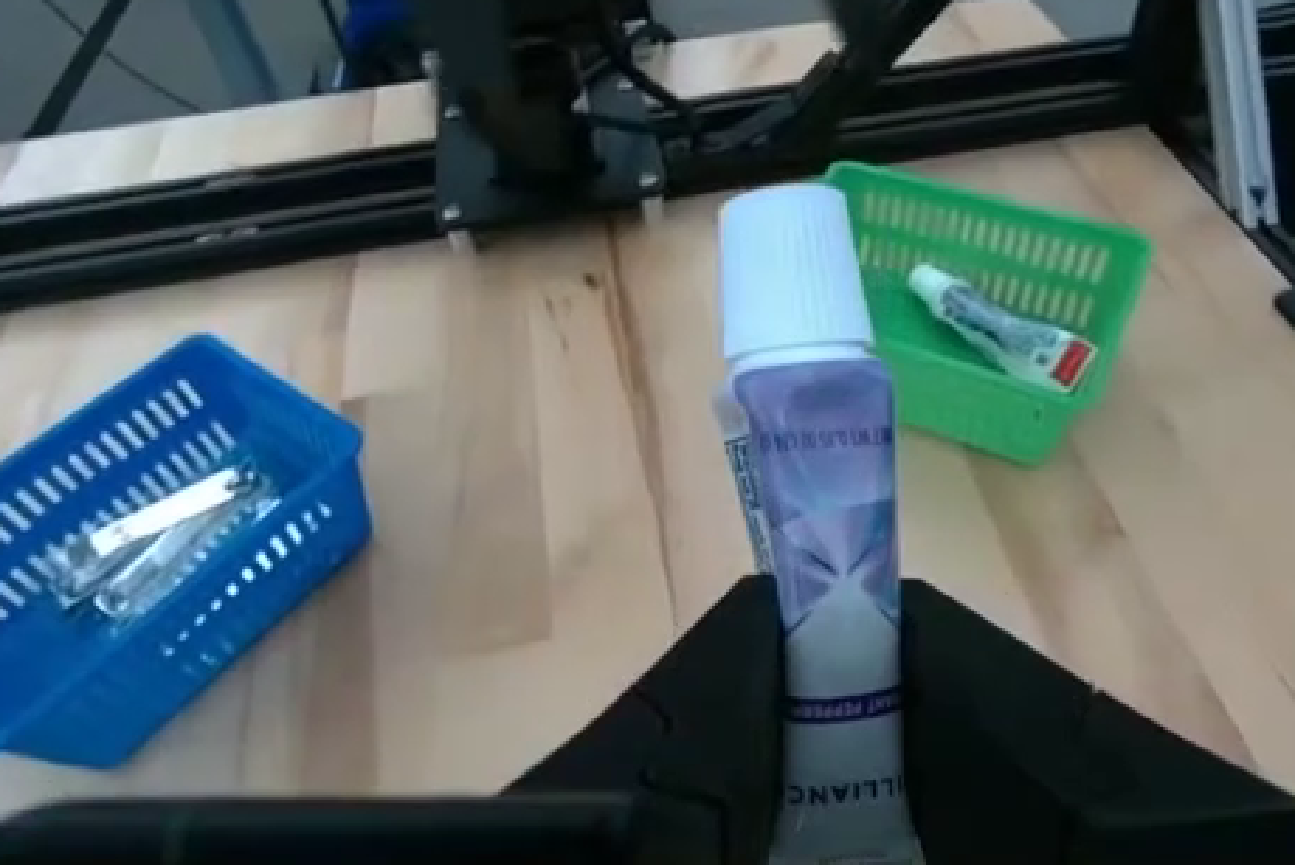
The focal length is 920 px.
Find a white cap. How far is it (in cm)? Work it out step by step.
Position in the image: (792, 291)
Opposite edges: (723, 278), (854, 261)
Size in pixels = sqrt((854 - 723)^2 + (278 - 261)^2) = 132 px
True size: about 1.4 cm
Distance = focal length * true size / size in pixels = 920 * 1.4 / 132 = 9.8 cm
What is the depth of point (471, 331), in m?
0.460
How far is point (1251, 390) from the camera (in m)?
0.412
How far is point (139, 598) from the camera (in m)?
0.353
